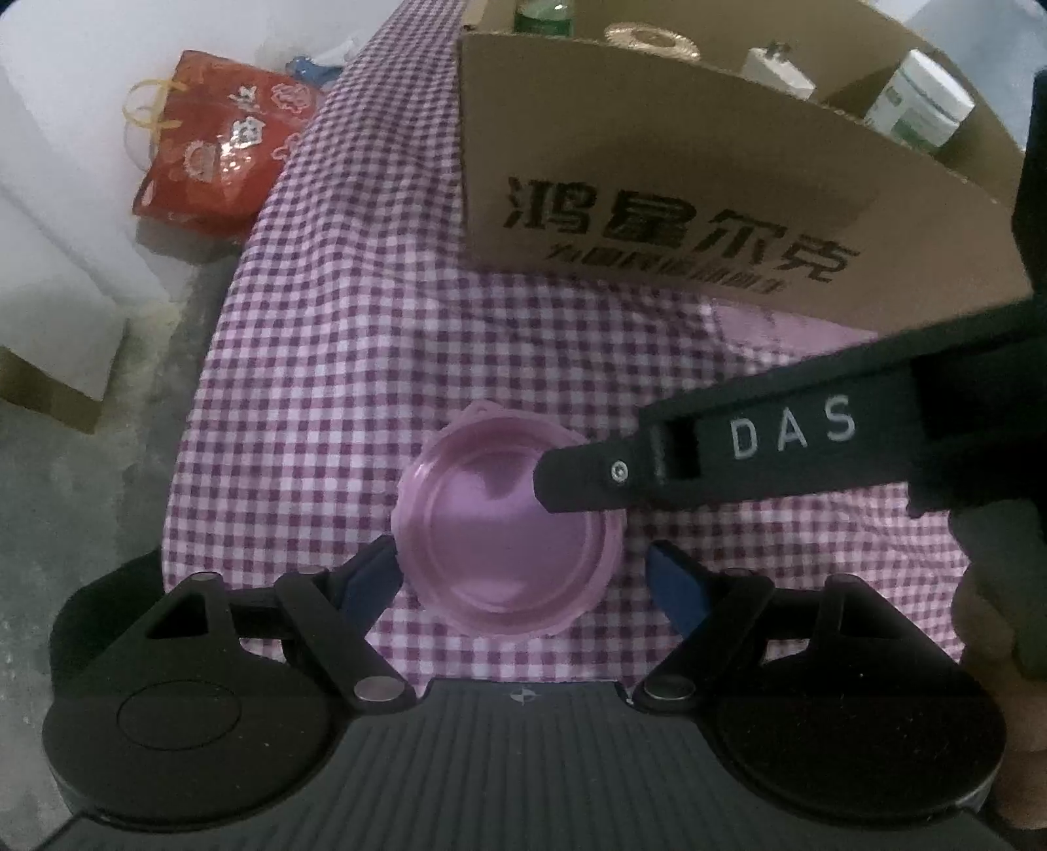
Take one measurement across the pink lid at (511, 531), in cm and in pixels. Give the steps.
True size ≈ 6.5 cm
Opposite edges: (434, 433), (578, 617)
Apparent size = sqrt((578 - 434)^2 + (617 - 433)^2) = 234 px
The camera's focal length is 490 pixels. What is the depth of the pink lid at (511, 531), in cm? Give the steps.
Distance from the camera = focal length * true size / apparent size = 490 * 6.5 / 234 = 13.6 cm
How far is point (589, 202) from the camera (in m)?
0.15
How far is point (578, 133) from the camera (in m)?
0.12
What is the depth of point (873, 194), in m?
0.12
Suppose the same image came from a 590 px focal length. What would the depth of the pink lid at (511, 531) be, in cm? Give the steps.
Distance from the camera = focal length * true size / apparent size = 590 * 6.5 / 234 = 16.4 cm
